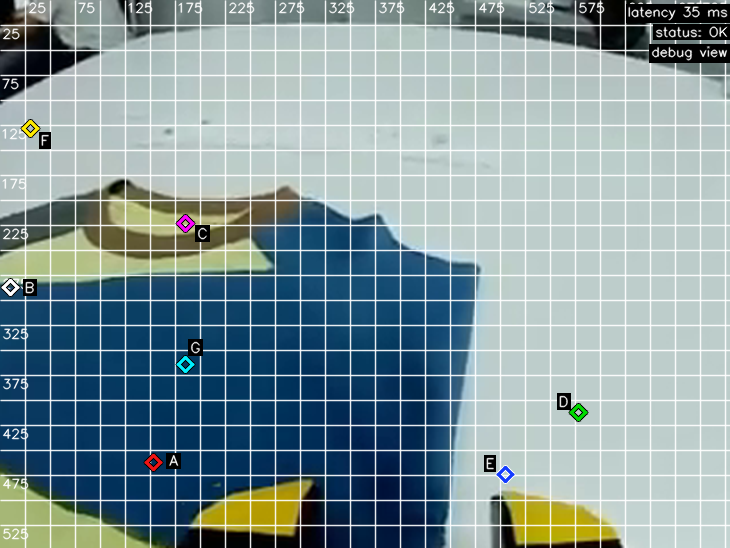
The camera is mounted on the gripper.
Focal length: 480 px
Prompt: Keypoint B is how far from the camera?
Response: 20.8 cm.

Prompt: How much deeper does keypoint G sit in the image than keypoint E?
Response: 3.4 cm.

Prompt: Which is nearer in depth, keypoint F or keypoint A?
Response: Keypoint A.

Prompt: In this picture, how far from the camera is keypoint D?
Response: 15.8 cm.

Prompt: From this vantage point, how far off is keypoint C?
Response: 25.6 cm.

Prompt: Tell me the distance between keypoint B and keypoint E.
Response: 25.4 cm.

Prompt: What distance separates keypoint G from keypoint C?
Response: 10.8 cm.

